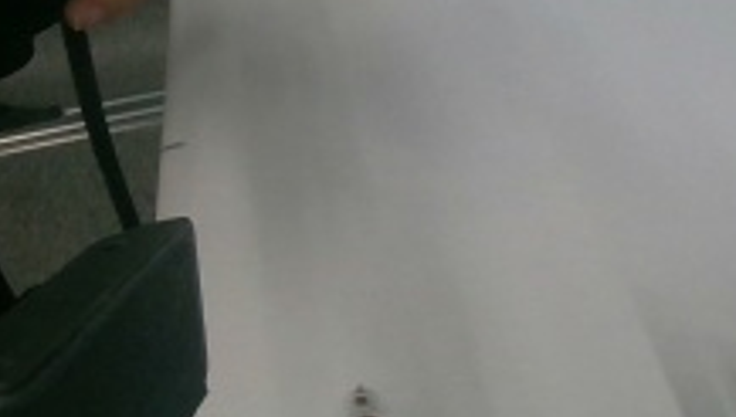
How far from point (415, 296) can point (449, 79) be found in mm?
100

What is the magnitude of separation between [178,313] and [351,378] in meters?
0.137

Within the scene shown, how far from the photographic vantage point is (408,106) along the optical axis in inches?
11.22

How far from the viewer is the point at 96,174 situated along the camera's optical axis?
1246mm

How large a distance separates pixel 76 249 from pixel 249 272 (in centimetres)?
99.3

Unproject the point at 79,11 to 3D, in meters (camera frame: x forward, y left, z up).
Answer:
(0.259, 0.097, 0.067)

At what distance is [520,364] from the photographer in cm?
21.2

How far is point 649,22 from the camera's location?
11.69 inches

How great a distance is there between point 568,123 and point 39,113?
1254mm

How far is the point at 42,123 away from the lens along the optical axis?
1319 mm

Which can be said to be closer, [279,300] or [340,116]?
[279,300]

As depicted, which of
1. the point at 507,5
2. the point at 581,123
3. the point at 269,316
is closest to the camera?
the point at 269,316

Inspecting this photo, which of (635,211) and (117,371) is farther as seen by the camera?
(635,211)

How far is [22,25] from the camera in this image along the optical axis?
0.309 metres

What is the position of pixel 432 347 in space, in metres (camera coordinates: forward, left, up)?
(0.220, -0.020, -0.042)

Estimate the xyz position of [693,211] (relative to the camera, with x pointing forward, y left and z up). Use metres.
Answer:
(0.236, -0.108, -0.001)

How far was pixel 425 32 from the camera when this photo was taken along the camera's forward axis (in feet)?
1.021

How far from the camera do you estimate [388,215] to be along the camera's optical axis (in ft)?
0.832

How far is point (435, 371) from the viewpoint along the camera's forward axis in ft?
0.707

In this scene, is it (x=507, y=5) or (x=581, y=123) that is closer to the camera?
(x=581, y=123)

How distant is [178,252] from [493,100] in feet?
0.694

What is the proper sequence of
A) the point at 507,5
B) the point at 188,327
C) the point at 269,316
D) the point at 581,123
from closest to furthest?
the point at 188,327 → the point at 269,316 → the point at 581,123 → the point at 507,5

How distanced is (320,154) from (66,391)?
21.4cm
